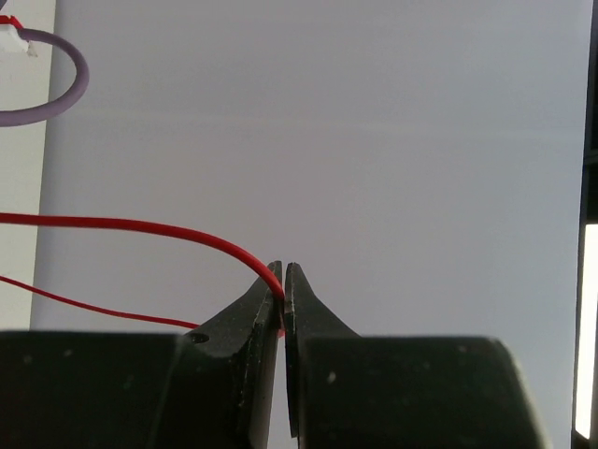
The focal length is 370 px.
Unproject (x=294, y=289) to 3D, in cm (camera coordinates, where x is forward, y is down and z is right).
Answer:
(11.3, 1.8, -0.1)

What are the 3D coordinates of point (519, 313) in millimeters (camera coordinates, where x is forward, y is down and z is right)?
(642, 148, 391)

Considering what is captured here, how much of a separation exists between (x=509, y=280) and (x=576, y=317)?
13.5cm

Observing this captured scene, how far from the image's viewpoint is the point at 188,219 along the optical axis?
0.654 metres

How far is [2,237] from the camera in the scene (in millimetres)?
571

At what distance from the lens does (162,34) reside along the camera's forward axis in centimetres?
66.2

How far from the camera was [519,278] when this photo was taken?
25.32 inches

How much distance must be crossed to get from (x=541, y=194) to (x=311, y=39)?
1.627 ft

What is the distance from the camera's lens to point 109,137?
0.661 m

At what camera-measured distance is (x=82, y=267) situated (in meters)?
0.656

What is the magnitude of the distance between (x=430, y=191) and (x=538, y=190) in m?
0.194

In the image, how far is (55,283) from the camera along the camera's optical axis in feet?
2.156

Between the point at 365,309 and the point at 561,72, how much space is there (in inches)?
21.66

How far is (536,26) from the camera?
651 mm

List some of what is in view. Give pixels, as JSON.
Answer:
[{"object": "thin red cord", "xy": [141, 225]}]
